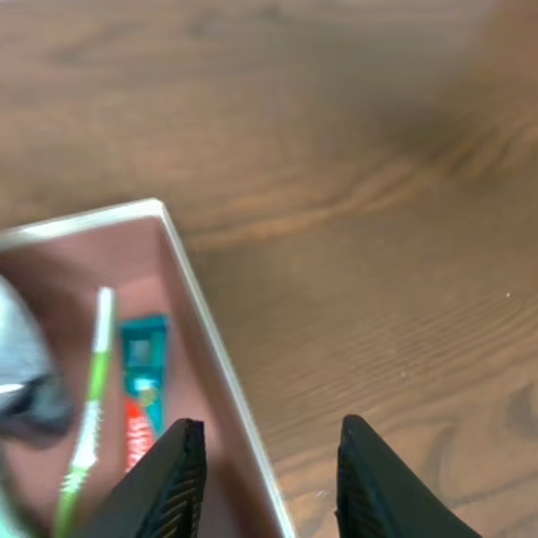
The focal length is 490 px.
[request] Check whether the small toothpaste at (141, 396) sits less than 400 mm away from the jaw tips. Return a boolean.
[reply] True
